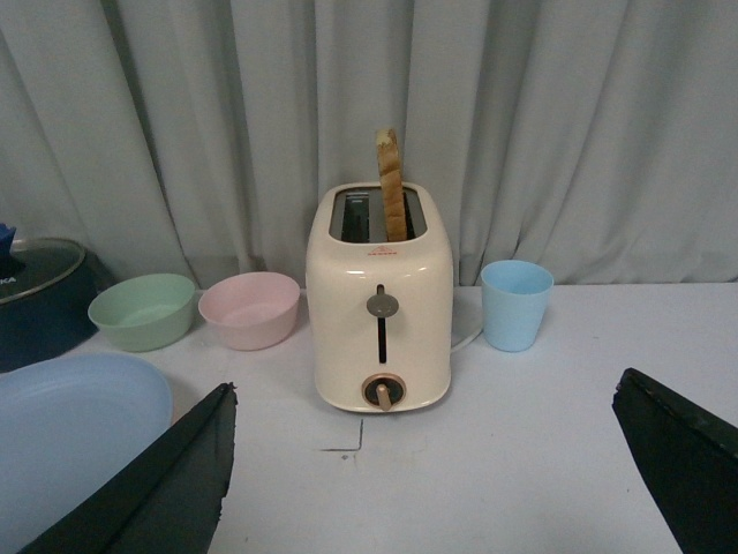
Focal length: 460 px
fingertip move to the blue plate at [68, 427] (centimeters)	28.5 left; 25.5 down; 21.8 forward
